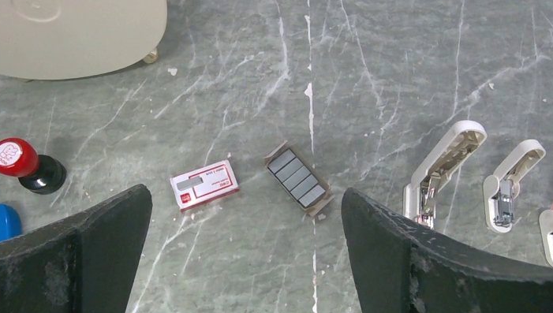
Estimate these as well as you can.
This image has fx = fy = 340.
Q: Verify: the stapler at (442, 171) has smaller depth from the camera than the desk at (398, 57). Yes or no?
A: Yes.
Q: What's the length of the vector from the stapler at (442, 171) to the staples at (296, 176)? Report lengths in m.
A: About 0.16 metres.
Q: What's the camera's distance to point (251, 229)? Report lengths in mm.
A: About 377 millimetres.
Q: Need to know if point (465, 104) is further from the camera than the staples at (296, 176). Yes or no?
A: Yes.
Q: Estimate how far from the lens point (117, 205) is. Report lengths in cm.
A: About 11 centimetres.
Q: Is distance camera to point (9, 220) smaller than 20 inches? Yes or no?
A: Yes.
